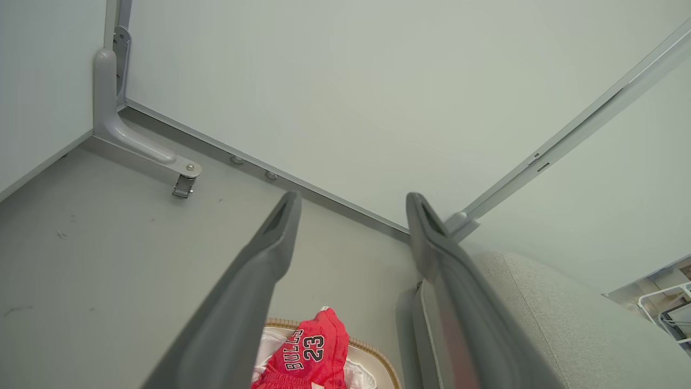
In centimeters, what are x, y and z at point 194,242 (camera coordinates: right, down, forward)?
(-34.2, 8.4, 57.9)

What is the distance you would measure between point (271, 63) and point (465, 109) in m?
0.471

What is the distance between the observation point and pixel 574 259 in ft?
3.353

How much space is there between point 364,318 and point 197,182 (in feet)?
1.880

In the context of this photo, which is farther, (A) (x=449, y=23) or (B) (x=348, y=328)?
(B) (x=348, y=328)

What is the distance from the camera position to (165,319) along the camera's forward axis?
1.501 ft

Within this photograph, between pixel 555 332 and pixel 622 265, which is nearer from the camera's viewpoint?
pixel 555 332

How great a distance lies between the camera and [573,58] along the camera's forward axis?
553 millimetres

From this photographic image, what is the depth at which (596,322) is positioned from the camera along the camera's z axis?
0.522 m

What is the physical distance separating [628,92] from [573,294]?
51.2 centimetres

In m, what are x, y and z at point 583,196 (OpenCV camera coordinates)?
(0.763, -0.028, 0.812)

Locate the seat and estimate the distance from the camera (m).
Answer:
(546, 318), 0.468 m

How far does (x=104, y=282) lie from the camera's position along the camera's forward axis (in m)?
0.442

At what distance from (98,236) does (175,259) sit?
144mm

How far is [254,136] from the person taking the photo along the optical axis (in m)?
0.687

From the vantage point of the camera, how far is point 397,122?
0.661 meters

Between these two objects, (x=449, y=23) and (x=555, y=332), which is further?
(x=449, y=23)

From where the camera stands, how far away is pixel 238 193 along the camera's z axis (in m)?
0.737

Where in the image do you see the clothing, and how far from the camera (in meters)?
(313, 350), 0.415 meters
